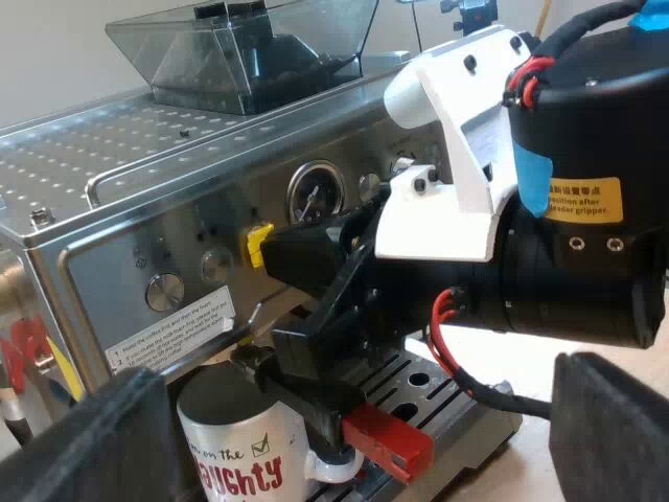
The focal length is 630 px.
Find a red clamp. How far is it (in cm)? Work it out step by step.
Pixel: (389, 441)
Endpoints: (350, 413), (428, 468)
Size in the image = √((428 - 350)² + (468 - 413)²) = 95 px
Actual size ≈ 4.8 cm
Depth = focal length · actual size / size in the image = 630 · 4.8 / 95 = 31.8 cm
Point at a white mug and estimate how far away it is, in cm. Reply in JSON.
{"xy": [247, 439], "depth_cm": 40.9}
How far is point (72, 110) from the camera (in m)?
0.476
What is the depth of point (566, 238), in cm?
22.6
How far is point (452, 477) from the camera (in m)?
0.502
